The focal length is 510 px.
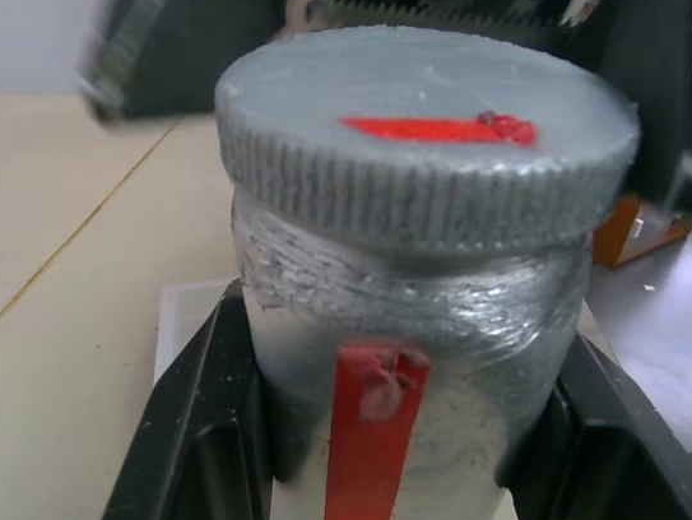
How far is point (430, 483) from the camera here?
66mm

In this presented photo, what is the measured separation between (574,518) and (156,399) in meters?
0.056

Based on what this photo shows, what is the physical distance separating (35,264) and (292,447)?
36.4 centimetres

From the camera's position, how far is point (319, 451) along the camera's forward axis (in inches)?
2.55

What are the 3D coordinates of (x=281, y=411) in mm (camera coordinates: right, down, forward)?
(-9, 20, 66)

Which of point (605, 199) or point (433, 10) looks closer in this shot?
point (605, 199)

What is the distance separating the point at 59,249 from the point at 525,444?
0.392 m

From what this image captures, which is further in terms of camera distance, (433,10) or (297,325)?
(433,10)

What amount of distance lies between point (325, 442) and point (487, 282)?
0.095ft

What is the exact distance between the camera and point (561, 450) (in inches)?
2.52

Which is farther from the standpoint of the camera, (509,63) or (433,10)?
(433,10)

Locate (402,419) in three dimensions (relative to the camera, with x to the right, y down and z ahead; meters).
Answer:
(0.006, 0.018, 0.058)

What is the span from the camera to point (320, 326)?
0.056 metres

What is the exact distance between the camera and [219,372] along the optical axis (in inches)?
2.53

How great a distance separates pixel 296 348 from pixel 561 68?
0.050 metres

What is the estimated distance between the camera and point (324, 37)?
6.9 centimetres

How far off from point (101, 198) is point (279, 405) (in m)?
0.433

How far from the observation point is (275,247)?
0.179ft

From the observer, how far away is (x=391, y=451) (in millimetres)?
61

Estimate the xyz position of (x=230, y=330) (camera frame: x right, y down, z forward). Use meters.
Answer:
(-0.016, 0.010, 0.071)

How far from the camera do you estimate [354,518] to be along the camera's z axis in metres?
0.070
